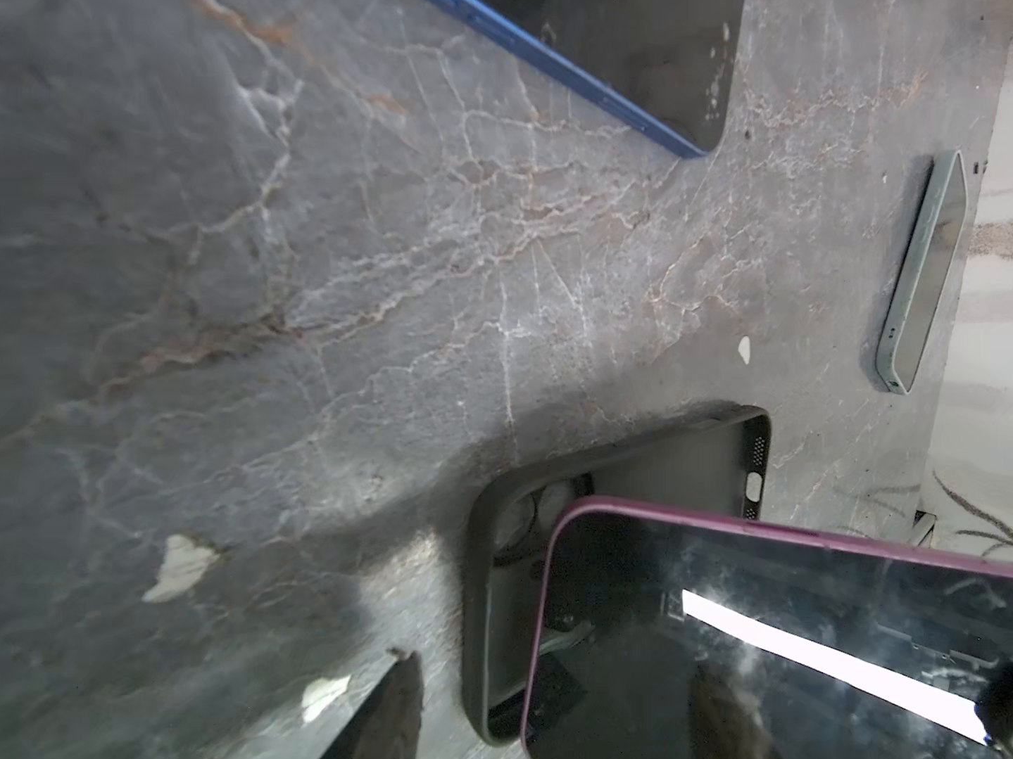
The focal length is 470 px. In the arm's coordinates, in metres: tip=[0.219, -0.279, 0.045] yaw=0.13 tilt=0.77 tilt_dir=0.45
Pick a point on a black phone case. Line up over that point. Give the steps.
Black phone case: pixel (500, 584)
Where the gripper would land: (457, 604)
Error right in the image ≈ 0.011 m
Error up in the image ≈ 0.002 m
Image right, in the arm's axes = (cos(yaw), sin(yaw)) = (cos(0.13), sin(0.13)) = (0.992, 0.130)
Image up, in the arm's axes = (-sin(yaw), cos(yaw)) = (-0.130, 0.992)
Move = error right × image right + error up × image up = 0.011 × (0.992, 0.130) + 0.002 × (-0.130, 0.992) = (0.011, 0.003) m
Target = tip + move = (0.219, -0.279) + (0.011, 0.003) = (0.230, -0.276) m
Length of the move = √(0.011² + 0.003²) = 0.011 m
Lined up before the move (within 0.02 m)? 0.011 < 0.02, so yes
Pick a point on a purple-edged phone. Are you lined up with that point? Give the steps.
Purple-edged phone: pixel (866, 637)
Where the gripper would land: (457, 604)
Error right in the image ≈ 0.068 m
Error up in the image ≈ -0.004 m
Image right, in the arm's axes = (cos(yaw), sin(yaw)) = (cos(0.13), sin(0.13)) = (0.992, 0.130)
Image up, in the arm's axes = (-sin(yaw), cos(yaw)) = (-0.130, 0.992)
Move = error right × image right + error up × image up = 0.068 × (0.992, 0.130) + (-0.004) × (-0.130, 0.992) = (0.068, 0.005) m
Target = tip + move = (0.219, -0.279) + (0.068, 0.005) = (0.287, -0.274) m
Length of the move = √(0.068² + 0.005²) = 0.068 m
Lined up (within 0.02 m)? 0.068 ≥ 0.02, so no
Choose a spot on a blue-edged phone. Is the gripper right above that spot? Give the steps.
Blue-edged phone: pixel (645, 54)
Where the gripper would land: (457, 604)
Error right in the image ≈ 0.056 m
Error up in the image ≈ 0.126 m
Image right, in the arm's axes = (cos(yaw), sin(yaw)) = (cos(0.13), sin(0.13)) = (0.992, 0.130)
Image up, in the arm's axes = (-sin(yaw), cos(yaw)) = (-0.130, 0.992)
Move = error right × image right + error up × image up = 0.056 × (0.992, 0.130) + 0.126 × (-0.130, 0.992) = (0.039, 0.132) m
Target = tip + move = (0.219, -0.279) + (0.039, 0.132) = (0.258, -0.147) m
Length of the move = √(0.039² + 0.132²) = 0.138 m
Lined up (within 0.02 m)? 0.138 ≥ 0.02, so no
